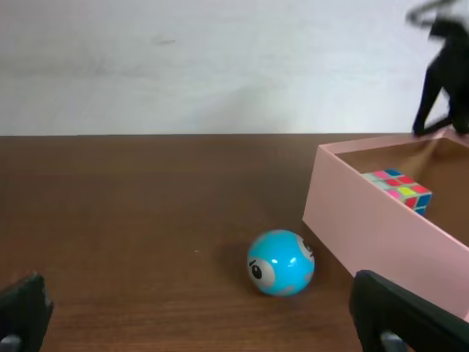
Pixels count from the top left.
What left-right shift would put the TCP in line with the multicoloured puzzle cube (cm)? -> right by 22.0
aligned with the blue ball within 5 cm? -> no
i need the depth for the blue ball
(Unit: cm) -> 26.5
